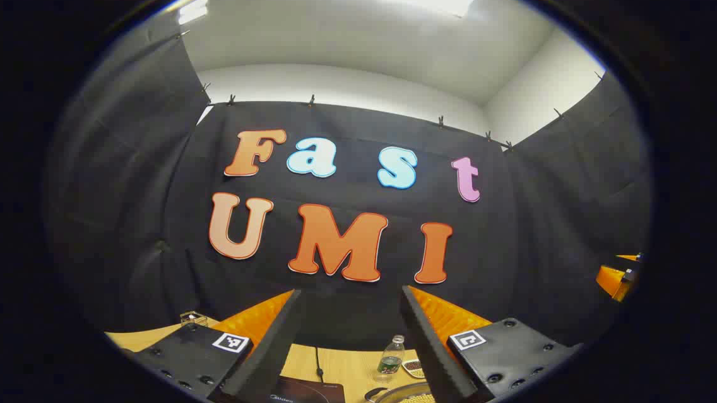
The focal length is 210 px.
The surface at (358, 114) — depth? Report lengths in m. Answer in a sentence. Along the camera's viewing axis, the surface at (358, 114) is 1.019 m out.
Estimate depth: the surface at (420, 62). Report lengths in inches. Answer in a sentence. From where the picture was taken, the surface at (420, 62) is about 69.4 in away.
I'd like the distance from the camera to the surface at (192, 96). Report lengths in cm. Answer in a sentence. Along the camera's viewing axis, the surface at (192, 96) is 79.4 cm out.
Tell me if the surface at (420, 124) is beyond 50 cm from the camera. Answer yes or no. yes
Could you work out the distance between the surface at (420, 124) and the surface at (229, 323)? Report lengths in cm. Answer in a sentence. Going straight from the surface at (420, 124) to the surface at (229, 323) covers 119.8 cm.
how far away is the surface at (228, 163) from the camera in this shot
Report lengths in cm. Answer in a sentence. From the lens, the surface at (228, 163) is about 83.0 cm away.
